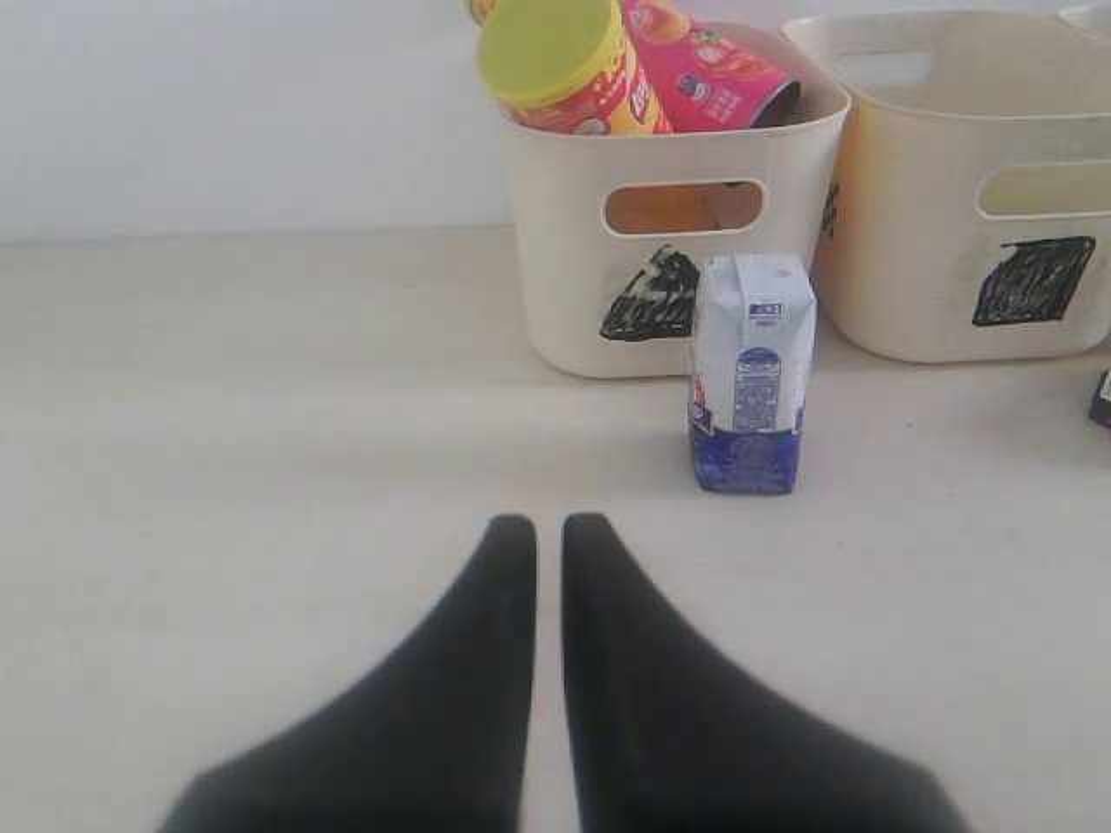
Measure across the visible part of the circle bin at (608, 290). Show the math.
True size ≈ 17.9 cm
Edge pixels: (522, 282), (841, 131)
Size in the image = √((841 - 522)² + (282 - 131)²) = 353 px
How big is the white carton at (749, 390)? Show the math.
True size ≈ 10.9 cm
Edge pixels: (742, 492), (759, 255)
Size in the image = √((759 - 742)² + (492 - 255)²) = 238 px
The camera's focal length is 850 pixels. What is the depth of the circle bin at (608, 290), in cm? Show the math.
Depth = focal length · true size / size in the image = 850 · 17.9 / 353 = 43.1 cm
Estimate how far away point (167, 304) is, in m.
0.594
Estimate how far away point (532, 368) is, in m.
0.504
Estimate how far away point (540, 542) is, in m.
0.105
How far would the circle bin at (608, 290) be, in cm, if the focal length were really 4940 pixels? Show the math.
Depth = focal length · true size / size in the image = 4940 · 17.9 / 353 = 250.5 cm
